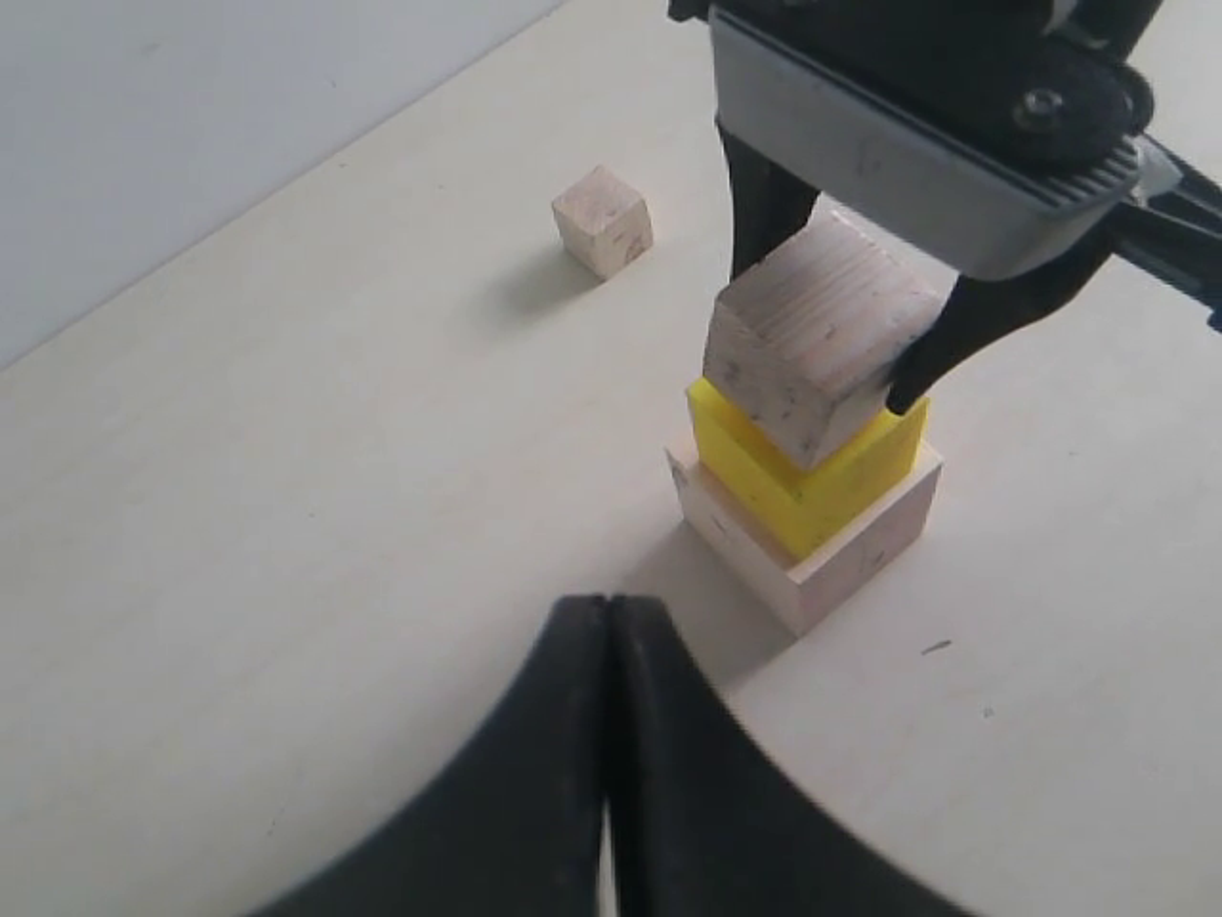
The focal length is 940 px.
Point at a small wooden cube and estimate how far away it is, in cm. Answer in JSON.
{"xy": [604, 224], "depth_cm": 51.6}
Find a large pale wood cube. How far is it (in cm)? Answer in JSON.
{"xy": [812, 329], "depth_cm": 27.0}
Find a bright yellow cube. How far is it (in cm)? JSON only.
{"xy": [804, 507], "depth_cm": 31.9}
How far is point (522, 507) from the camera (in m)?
0.487
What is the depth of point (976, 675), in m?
0.407
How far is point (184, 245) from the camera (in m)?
0.624
